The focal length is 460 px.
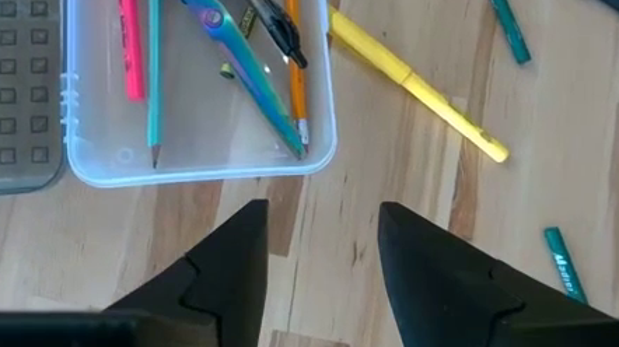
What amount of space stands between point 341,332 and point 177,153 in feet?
0.440

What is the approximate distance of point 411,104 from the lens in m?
0.270

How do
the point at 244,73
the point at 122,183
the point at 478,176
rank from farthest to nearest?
the point at 478,176, the point at 244,73, the point at 122,183

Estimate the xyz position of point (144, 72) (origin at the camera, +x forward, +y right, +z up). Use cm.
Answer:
(25.2, -9.4, 5.8)

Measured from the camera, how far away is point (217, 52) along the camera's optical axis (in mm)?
259

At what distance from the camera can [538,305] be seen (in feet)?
0.208

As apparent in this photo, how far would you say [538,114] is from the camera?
278mm

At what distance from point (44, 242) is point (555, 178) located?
294 mm

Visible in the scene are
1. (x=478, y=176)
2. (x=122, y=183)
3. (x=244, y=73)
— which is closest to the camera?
(x=122, y=183)

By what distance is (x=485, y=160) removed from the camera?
0.272 metres

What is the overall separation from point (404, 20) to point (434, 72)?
0.121 feet

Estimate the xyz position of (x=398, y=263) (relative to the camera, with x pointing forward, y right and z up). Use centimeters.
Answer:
(9.4, 1.8, -1.8)

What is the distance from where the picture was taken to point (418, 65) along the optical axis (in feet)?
0.894

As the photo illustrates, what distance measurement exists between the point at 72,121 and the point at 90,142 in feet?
0.063

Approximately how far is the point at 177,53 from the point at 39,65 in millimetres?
77

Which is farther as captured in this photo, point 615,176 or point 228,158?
point 615,176

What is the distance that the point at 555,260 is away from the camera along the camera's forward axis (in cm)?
26.9

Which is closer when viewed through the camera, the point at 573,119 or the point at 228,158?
the point at 228,158

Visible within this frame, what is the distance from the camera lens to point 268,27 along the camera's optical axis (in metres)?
0.246

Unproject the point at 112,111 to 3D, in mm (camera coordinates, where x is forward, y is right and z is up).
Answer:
(248, -110, 35)

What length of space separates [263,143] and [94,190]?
0.319ft

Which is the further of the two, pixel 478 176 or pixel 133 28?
pixel 478 176

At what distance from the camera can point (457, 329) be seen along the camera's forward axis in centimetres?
7.1
